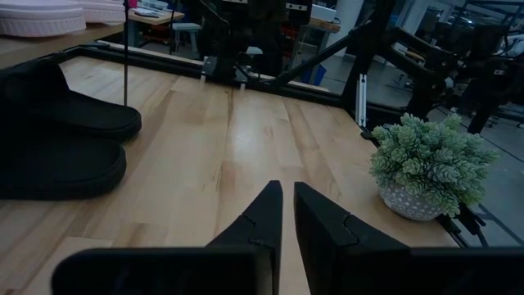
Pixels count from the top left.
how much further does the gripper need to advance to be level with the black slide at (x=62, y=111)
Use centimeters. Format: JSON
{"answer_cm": 27}

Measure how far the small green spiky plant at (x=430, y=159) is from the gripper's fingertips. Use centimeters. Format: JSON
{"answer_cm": 30}

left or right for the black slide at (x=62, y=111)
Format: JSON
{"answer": "left"}

